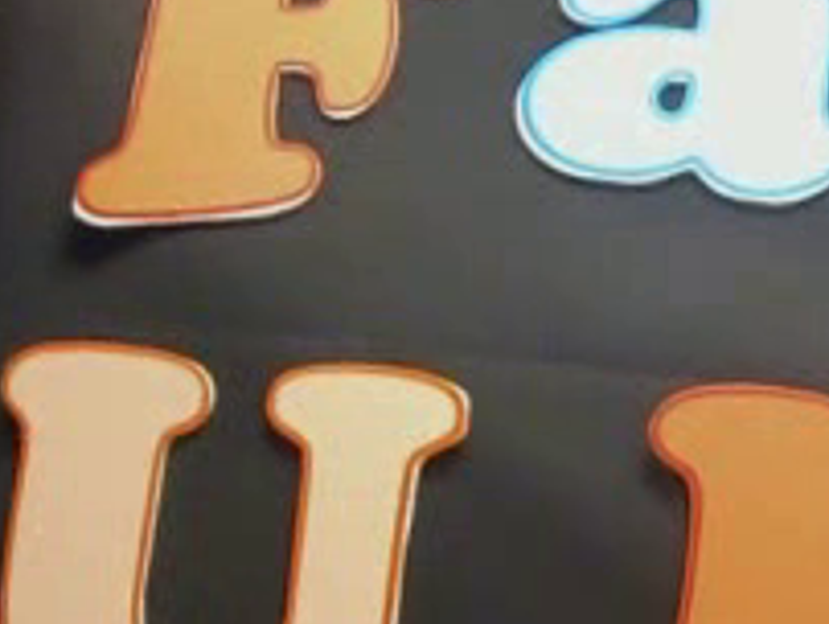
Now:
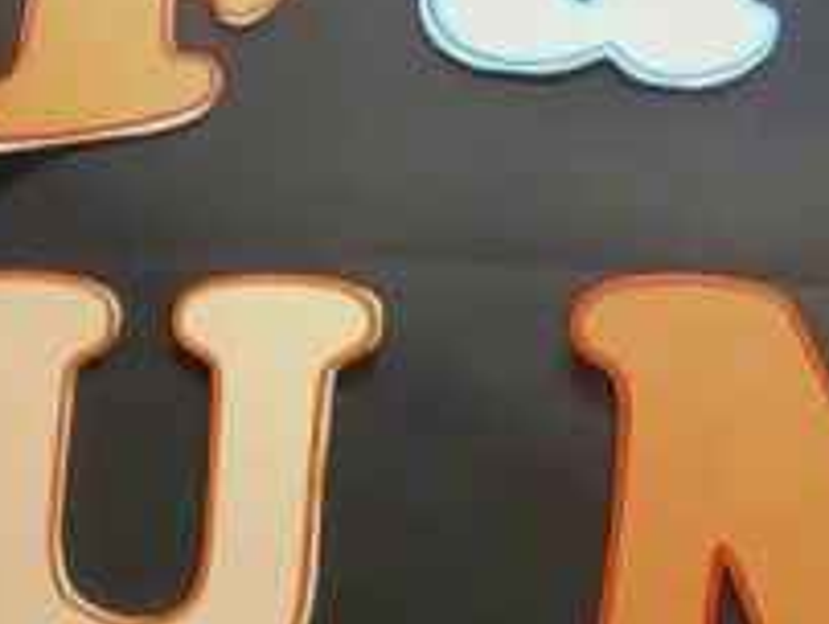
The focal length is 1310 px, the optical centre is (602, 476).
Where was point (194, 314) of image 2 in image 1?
[288, 397]
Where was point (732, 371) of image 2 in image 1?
[800, 479]
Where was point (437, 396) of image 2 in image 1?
[517, 489]
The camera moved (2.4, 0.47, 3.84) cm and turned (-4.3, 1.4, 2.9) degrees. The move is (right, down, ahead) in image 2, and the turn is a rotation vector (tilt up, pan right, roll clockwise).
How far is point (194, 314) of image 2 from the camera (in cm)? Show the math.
In image 1: (288, 397)
Lens distortion: too large to triangulate
Estimated depth ≈ 76.0 cm
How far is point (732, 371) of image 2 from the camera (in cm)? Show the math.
In image 1: (800, 479)
Lens distortion: too large to triangulate
Estimated depth ≈ 74.1 cm
